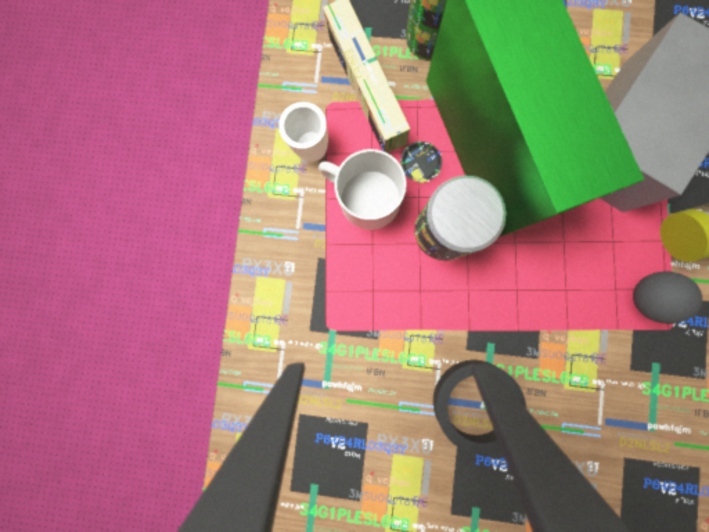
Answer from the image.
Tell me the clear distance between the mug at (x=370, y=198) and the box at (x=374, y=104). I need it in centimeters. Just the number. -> 2
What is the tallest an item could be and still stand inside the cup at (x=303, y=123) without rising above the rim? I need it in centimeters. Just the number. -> 6
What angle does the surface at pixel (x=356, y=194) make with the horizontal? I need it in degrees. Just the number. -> 0
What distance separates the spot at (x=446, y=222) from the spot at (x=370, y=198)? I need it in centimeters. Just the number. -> 14
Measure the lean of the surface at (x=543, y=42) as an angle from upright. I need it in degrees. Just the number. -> 90
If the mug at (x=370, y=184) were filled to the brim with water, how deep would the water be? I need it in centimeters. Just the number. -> 7
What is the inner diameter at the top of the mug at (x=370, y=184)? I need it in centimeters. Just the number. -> 7
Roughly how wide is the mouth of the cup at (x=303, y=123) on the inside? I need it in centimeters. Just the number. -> 4
